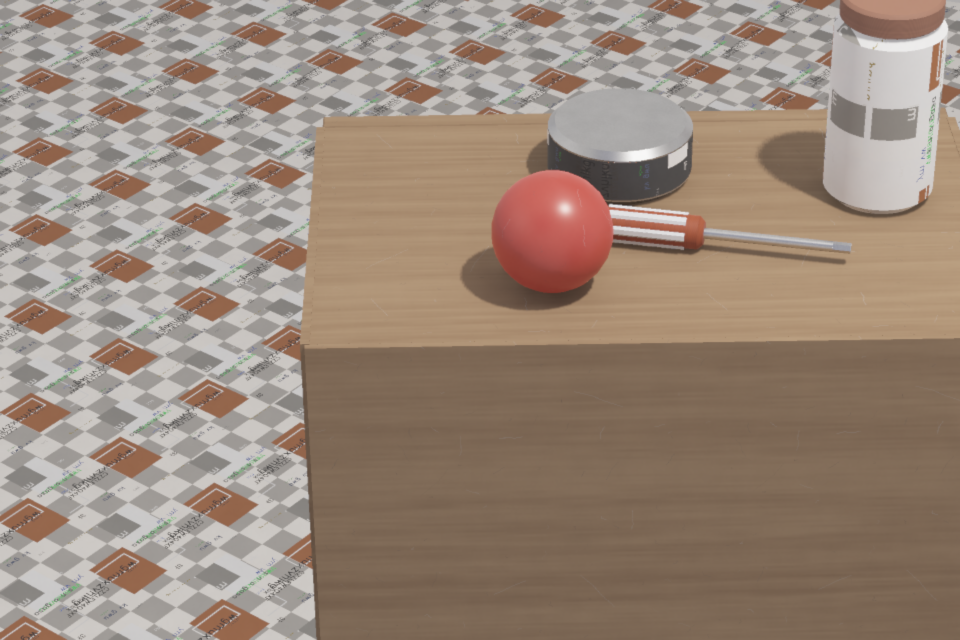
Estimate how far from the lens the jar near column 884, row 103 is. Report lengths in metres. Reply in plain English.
Seen from the camera, the jar near column 884, row 103 lies at a depth of 1.48 m.

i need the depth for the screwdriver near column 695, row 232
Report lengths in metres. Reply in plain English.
In camera coordinates, the screwdriver near column 695, row 232 has a depth of 1.48 m.

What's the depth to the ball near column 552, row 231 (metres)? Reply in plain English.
In camera coordinates, the ball near column 552, row 231 has a depth of 1.41 m.

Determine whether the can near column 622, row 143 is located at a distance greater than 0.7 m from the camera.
Yes.

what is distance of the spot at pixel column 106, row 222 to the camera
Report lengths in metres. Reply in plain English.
The camera sees the spot at pixel column 106, row 222 at a depth of 4.30 m.

